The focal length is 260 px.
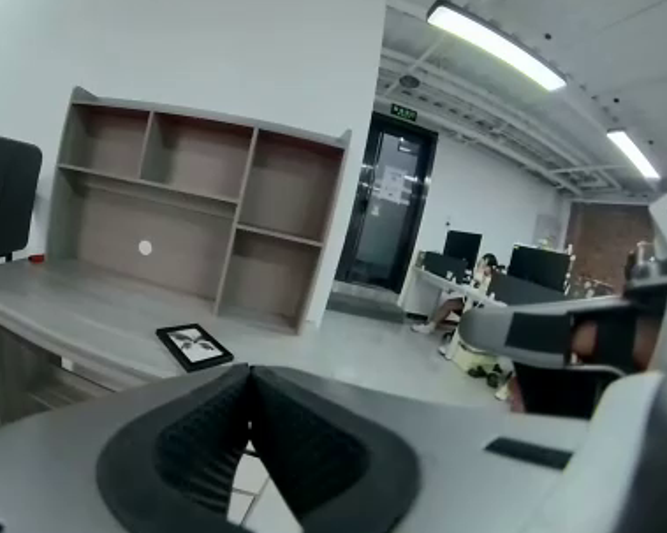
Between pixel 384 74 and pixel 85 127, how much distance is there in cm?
301.6

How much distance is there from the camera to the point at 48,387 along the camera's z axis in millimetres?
534

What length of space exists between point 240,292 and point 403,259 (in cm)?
349.1

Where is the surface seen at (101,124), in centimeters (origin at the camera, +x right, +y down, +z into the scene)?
(-75.7, -48.7, 58.8)

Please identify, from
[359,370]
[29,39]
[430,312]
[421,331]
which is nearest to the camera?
[29,39]

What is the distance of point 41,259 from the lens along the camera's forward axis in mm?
517

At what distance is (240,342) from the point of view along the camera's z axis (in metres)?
0.63

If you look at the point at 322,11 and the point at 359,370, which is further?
the point at 359,370

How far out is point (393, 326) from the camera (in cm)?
366.3

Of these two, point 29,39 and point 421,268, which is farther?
point 421,268

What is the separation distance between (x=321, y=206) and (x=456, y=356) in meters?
2.80

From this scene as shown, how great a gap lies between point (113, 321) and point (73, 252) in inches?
19.13

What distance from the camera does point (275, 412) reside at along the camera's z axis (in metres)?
0.10

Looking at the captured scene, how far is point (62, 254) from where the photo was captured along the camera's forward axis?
1.972ft

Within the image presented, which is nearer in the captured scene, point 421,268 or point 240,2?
point 240,2

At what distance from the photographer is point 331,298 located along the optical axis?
3646 millimetres

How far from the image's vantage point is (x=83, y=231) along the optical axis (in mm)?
652

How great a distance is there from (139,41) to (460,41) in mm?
2485

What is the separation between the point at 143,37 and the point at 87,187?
23.23 inches

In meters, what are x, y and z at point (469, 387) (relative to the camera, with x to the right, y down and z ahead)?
(1.329, 1.143, 2.512)

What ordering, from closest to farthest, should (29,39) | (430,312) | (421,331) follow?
(29,39), (421,331), (430,312)

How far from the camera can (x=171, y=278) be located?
0.78 meters

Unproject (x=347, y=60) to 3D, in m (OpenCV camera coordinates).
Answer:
(0.091, -0.680, 0.768)
